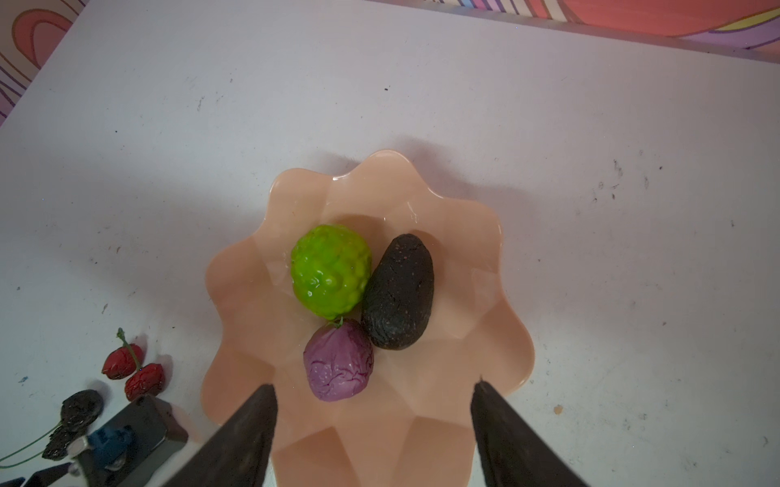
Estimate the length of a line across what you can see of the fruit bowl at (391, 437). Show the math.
Real span ≈ 23.6 cm
Endpoints: (221, 318), (518, 318)
Apparent span = 518 - 221 = 297 px
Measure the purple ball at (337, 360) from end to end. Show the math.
Real span ≈ 5.2 cm
Endpoints: (305, 368), (372, 352)
Apparent span = √((372 - 305)² + (368 - 352)²) = 69 px
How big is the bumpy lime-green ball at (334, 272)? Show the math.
Real span ≈ 6.2 cm
Endpoints: (291, 272), (370, 272)
Apparent span = 370 - 291 = 79 px
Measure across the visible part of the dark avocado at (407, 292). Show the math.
Real span ≈ 5.4 cm
Endpoints: (366, 286), (433, 296)
Apparent span = √((433 - 366)² + (296 - 286)²) = 68 px
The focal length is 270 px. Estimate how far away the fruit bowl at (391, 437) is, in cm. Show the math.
Distance from the camera = focal length · real span / apparent span = 270 · 23.6 / 297 = 21.5 cm
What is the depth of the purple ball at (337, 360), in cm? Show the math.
Distance from the camera = focal length · real span / apparent span = 270 · 5.2 / 69 = 20.3 cm
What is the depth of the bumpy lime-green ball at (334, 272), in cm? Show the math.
Distance from the camera = focal length · real span / apparent span = 270 · 6.2 / 79 = 21.2 cm
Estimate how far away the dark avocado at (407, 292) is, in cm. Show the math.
Distance from the camera = focal length · real span / apparent span = 270 · 5.4 / 68 = 21.4 cm
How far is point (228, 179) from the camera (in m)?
0.330
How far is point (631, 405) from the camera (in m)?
0.223
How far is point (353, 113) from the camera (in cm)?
33.2
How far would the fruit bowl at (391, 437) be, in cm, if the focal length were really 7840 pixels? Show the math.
Distance from the camera = focal length · real span / apparent span = 7840 · 23.6 / 297 = 623.0 cm
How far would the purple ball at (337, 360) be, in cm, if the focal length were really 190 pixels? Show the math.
Distance from the camera = focal length · real span / apparent span = 190 · 5.2 / 69 = 14.3 cm
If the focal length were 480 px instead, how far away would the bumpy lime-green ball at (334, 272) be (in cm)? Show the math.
Distance from the camera = focal length · real span / apparent span = 480 · 6.2 / 79 = 37.7 cm
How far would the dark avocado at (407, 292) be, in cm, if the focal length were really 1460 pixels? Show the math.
Distance from the camera = focal length · real span / apparent span = 1460 · 5.4 / 68 = 115.9 cm
